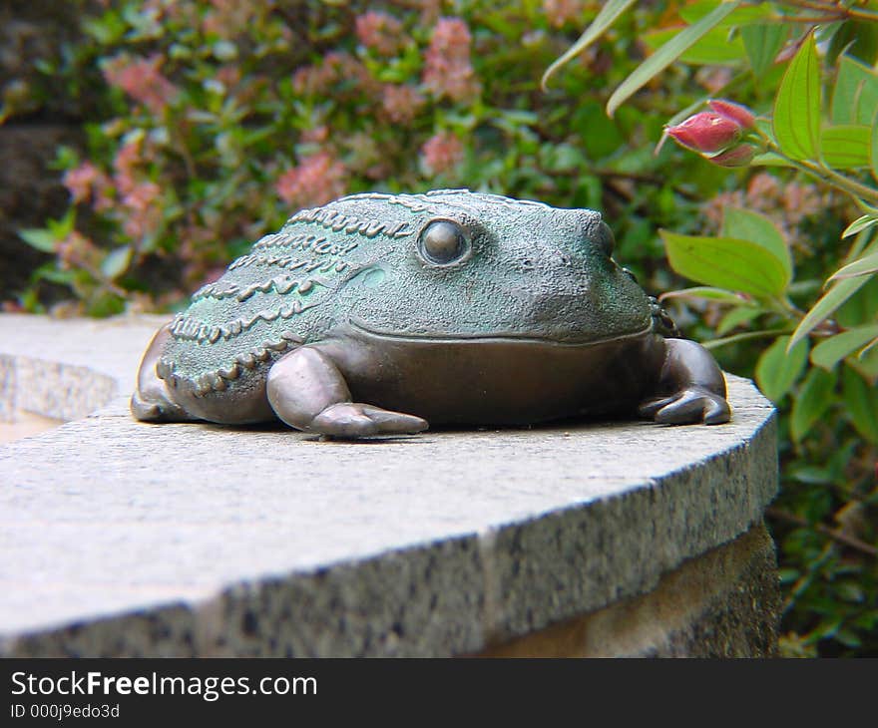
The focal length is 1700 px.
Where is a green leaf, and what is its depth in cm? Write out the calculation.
Location: (726, 263)
Endpoints: (664, 246), (786, 280)
Size in pixels = sqrt((786 - 664)^2 + (280 - 246)^2) = 127 px
Physical size ≈ 5.0 cm
Distance = focal length * physical size / size in pixels = 1700 * 5.0 / 127 = 66.9 cm
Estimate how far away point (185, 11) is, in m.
1.160
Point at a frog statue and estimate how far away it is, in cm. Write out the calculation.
Location: (425, 324)
Endpoints: (156, 334), (704, 349)
Size in pixels = sqrt((704 - 156)^2 + (349 - 334)^2) = 548 px
Physical size ≈ 19.7 cm
Distance = focal length * physical size / size in pixels = 1700 * 19.7 / 548 = 61.1 cm
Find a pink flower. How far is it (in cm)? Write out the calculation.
Location: (450, 62)
Endpoints: (448, 18), (452, 100)
Size in pixels = sqrt((452 - 448)^2 + (100 - 18)^2) = 82 px
Physical size ≈ 4.8 cm
Distance = focal length * physical size / size in pixels = 1700 * 4.8 / 82 = 99.5 cm
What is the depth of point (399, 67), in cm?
105.6
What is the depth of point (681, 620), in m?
0.538
